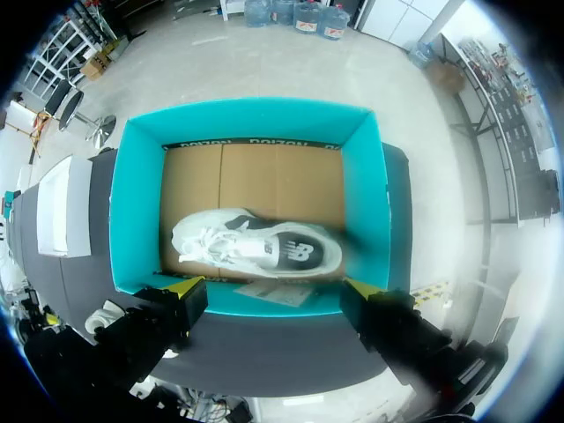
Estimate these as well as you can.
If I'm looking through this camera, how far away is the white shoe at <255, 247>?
The distance from the camera to the white shoe at <255, 247> is 26.8 centimeters.
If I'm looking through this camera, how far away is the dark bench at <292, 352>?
The distance from the camera to the dark bench at <292, 352> is 34.4 centimeters.
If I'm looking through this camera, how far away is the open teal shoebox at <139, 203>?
The distance from the camera to the open teal shoebox at <139, 203> is 27.2 centimeters.
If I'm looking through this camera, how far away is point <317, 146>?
The distance from the camera to point <317, 146> is 36.3 centimeters.
